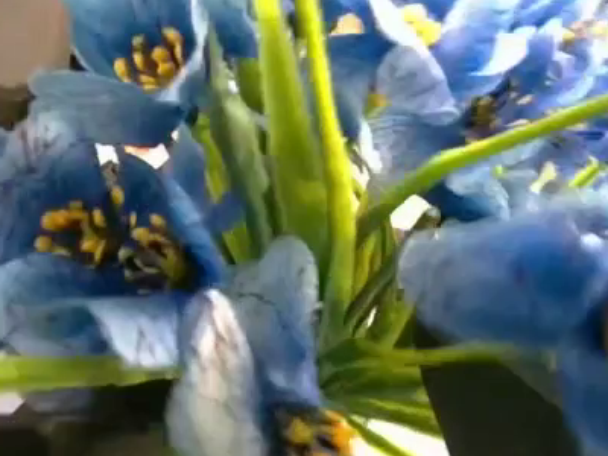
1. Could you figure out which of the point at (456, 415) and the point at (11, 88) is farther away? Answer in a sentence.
The farther one is the point at (11, 88).
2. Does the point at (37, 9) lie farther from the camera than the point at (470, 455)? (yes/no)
yes
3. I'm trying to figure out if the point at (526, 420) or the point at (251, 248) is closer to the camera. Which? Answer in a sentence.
The point at (526, 420) is nearer the lens.
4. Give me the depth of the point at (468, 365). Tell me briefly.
Close to 8.1 cm.
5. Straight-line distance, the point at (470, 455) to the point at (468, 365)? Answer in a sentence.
It comes to 1.5 cm.
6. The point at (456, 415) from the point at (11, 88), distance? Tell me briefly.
Looks like 13.2 cm.
